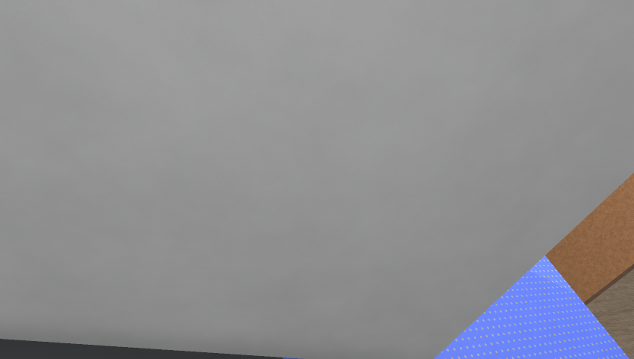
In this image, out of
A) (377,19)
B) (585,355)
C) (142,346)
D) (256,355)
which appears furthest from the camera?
(585,355)

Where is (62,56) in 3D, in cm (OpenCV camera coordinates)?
(-11.6, -5.6, 19.3)

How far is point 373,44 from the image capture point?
0.208 m

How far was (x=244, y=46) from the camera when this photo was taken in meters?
0.200

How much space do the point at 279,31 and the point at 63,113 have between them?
0.116 meters

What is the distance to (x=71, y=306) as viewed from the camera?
1.026 feet

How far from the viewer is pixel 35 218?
0.254 m

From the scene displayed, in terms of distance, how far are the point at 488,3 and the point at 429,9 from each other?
1.13 inches

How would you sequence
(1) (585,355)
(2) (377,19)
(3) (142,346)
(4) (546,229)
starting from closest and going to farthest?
(2) (377,19), (4) (546,229), (3) (142,346), (1) (585,355)

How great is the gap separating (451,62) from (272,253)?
0.173 m

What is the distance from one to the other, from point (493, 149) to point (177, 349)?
30.6cm

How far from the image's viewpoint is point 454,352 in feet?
1.595

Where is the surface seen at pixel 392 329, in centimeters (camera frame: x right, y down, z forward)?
(7.1, 14.0, 39.5)

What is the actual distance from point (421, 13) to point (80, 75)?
6.45 inches

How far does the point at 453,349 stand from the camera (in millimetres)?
489

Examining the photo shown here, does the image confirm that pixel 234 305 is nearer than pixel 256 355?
Yes

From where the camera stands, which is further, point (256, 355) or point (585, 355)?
point (585, 355)

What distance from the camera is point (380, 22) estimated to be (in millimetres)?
201

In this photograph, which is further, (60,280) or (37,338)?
(37,338)

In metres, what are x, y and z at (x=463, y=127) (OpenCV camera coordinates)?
(0.086, -0.031, 0.249)

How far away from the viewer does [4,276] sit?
28.3 cm

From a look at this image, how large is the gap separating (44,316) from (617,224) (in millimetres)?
1801

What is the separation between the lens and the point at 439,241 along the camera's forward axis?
31.6 centimetres
